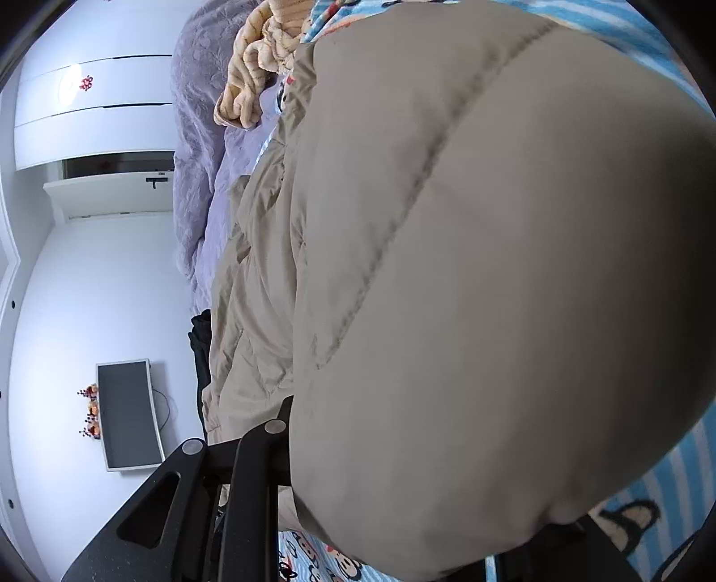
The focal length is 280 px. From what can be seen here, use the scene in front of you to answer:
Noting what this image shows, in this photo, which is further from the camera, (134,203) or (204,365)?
(134,203)

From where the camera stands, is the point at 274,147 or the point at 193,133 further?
the point at 193,133

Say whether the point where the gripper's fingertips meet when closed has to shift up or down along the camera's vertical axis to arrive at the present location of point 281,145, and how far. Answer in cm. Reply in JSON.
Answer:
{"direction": "up", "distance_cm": 16.0}

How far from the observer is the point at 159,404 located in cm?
140.5

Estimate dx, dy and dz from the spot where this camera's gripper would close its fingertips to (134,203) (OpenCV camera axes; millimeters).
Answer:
(-2127, -1040, 1821)

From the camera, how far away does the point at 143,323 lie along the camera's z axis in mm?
1645

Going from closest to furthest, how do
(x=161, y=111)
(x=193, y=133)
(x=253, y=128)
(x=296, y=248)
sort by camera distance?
(x=296, y=248), (x=253, y=128), (x=193, y=133), (x=161, y=111)

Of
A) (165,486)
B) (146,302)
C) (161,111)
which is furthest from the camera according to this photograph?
(146,302)

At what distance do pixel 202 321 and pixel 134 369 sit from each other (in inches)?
51.49

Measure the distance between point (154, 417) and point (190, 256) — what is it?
1.176 metres

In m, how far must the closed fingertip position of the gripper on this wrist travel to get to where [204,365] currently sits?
0.658

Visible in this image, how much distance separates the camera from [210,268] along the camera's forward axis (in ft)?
2.217

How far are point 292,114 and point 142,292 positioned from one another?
2.301 metres

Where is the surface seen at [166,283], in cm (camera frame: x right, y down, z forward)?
(-154.8, -18.4, 193.8)

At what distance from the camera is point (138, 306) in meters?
1.690

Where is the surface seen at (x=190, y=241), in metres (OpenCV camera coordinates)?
(-0.541, -0.216, 0.802)

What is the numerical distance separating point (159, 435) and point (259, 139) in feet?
5.635

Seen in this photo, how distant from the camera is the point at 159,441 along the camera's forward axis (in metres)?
1.227

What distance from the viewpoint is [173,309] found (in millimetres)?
1850

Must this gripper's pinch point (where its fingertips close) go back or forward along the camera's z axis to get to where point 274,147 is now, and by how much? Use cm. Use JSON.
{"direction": "forward", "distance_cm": 6.0}

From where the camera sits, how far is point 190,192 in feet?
2.350

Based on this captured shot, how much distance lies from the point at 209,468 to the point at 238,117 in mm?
575

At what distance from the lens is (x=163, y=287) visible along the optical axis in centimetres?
190.4

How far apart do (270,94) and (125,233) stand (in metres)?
2.654

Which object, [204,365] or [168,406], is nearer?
[204,365]

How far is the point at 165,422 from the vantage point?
4.475 feet

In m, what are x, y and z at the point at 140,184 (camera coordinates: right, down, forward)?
(-1.829, -1.053, 1.709)
